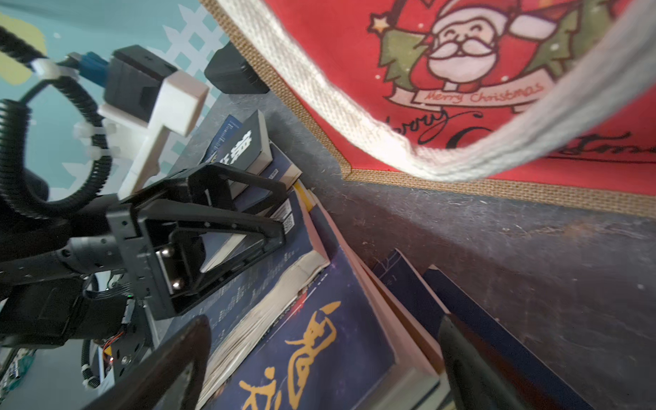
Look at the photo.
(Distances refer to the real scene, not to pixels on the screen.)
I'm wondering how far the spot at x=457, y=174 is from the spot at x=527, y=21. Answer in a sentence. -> Going straight from the spot at x=527, y=21 to the spot at x=457, y=174 covers 7.3 centimeters.
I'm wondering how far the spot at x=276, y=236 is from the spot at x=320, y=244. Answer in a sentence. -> Going straight from the spot at x=320, y=244 to the spot at x=276, y=236 covers 3.0 centimeters.
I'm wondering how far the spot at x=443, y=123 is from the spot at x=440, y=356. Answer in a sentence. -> Going straight from the spot at x=440, y=356 to the spot at x=443, y=123 covers 13.1 centimeters.
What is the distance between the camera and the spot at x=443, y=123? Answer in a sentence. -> By my estimate, the spot at x=443, y=123 is 16.3 centimeters from the camera.
